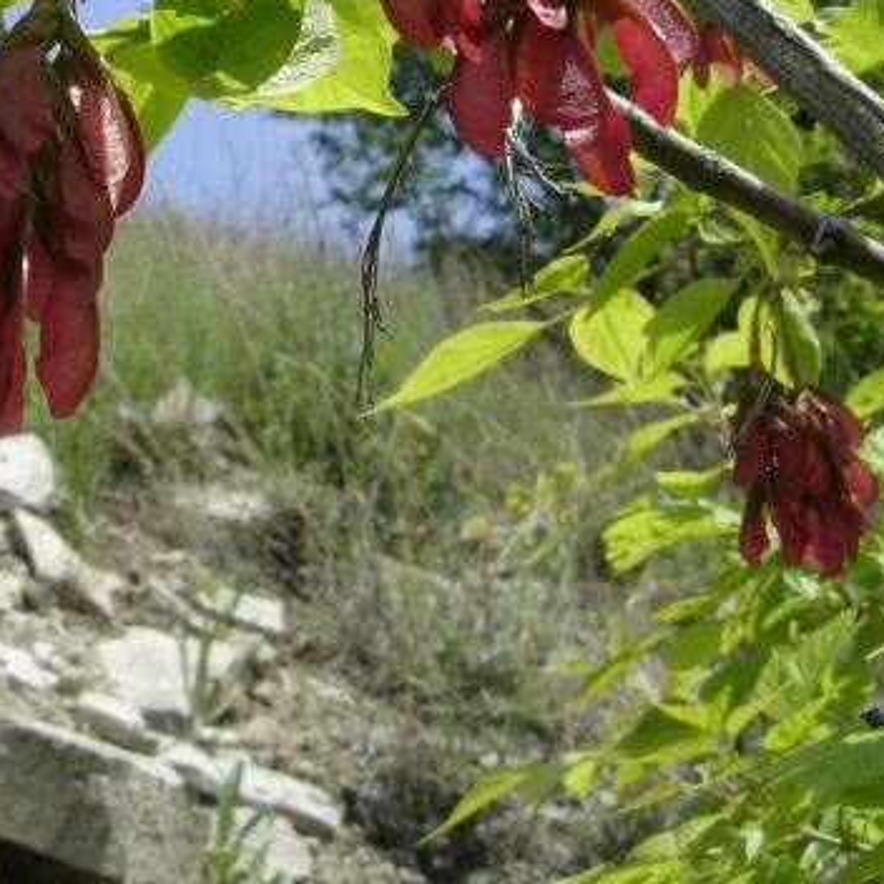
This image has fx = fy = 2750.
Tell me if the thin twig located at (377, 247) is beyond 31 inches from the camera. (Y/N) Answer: N
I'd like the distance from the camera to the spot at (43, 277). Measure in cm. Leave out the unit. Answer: 47.6
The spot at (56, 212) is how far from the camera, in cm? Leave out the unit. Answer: 47.5
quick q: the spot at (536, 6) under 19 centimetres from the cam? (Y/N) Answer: N
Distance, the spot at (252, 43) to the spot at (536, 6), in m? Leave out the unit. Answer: 0.051
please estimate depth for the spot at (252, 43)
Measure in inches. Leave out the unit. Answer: 19.3
